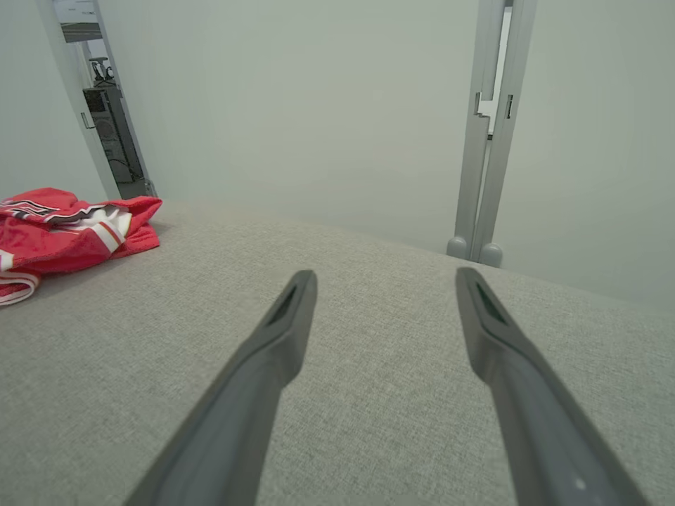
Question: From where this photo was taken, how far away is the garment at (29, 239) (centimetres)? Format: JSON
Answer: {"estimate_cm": 34.6}

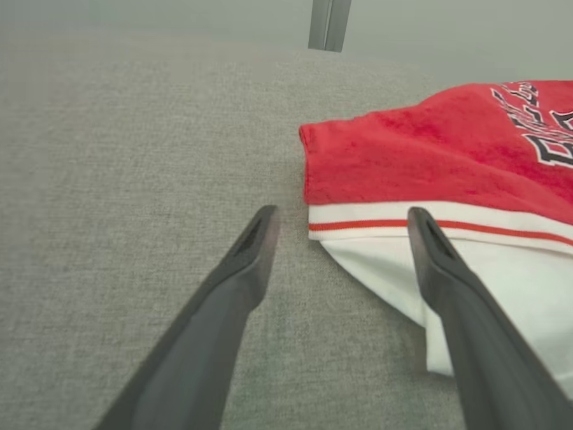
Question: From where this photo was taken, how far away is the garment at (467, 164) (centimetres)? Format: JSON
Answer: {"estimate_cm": 14.2}

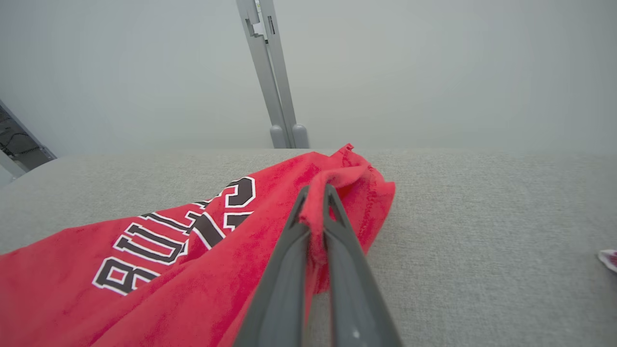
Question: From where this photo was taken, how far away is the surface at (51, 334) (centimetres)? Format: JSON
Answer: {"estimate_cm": 15.4}

